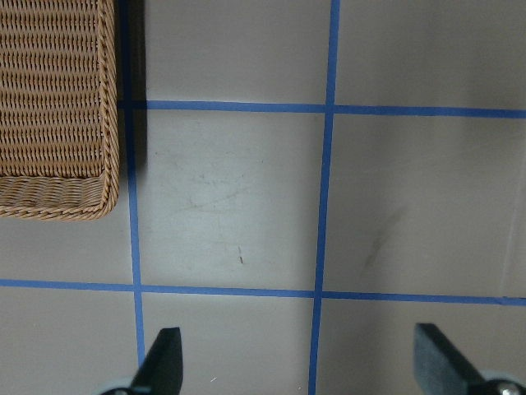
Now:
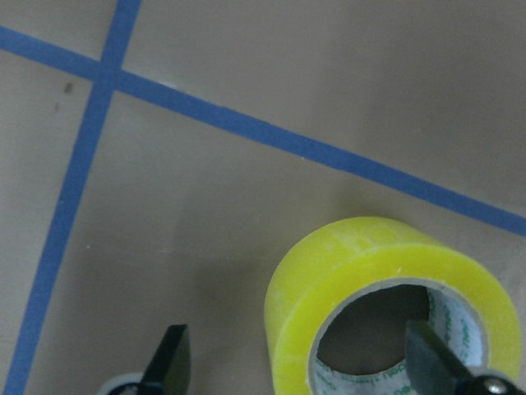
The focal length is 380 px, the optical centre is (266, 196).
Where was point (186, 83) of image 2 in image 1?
[361, 101]
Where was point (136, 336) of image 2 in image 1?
[365, 211]
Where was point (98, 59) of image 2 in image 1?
[326, 104]
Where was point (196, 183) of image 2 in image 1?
[375, 140]
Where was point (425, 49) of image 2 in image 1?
[458, 53]
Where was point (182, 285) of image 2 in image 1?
[379, 184]
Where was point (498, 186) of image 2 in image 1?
[510, 100]
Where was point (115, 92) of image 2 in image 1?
[335, 114]
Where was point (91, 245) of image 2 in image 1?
[339, 178]
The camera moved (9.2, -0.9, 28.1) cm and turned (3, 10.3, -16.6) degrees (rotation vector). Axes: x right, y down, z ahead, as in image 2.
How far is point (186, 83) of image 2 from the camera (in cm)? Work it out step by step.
Same point in image 1: (361, 101)
Lens distortion: small
With the camera's turn undone = (361, 101) rotated by (-3, -10.3, 16.6) degrees = (310, 144)
Disparity in x = 310 - 186 = 124 px
Pixels from centre = 310 - 266 = 44 px
Depth = (focal length · move right - pixels from centre · move ahead) / disparity = (380 · 9.2 - 44 · 28.1) / 124 = (3496 - 1236.4) / 124 = 2259.6 / 124 = 18.2 cm
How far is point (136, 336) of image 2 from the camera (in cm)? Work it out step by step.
Same point in image 1: (365, 211)
Lens distortion: small
With the camera's turn undone = (365, 211) rotated by (-3, -10.3, 16.6) degrees = (285, 247)
Disparity in x = 285 - 136 = 149 px
Pixels from centre = 285 - 266 = 19 px
Depth = (focal length · move right - pixels from centre · move ahead) / disparity = (380 · 9.2 - 19 · 28.1) / 149 = (3496 - 533.9) / 149 = 2962.1 / 149 = 19.9 cm
